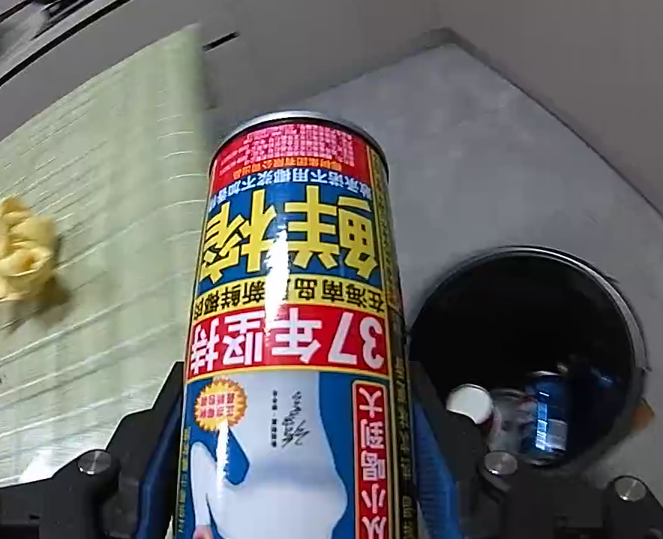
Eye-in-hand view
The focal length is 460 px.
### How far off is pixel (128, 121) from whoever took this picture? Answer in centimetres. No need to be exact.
42 centimetres

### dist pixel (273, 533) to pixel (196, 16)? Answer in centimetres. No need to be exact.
178 centimetres

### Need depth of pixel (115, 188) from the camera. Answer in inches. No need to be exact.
14 inches

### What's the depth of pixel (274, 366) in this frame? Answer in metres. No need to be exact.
0.08 metres

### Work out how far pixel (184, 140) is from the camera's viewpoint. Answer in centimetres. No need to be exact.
37 centimetres

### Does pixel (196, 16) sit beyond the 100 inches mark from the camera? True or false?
false

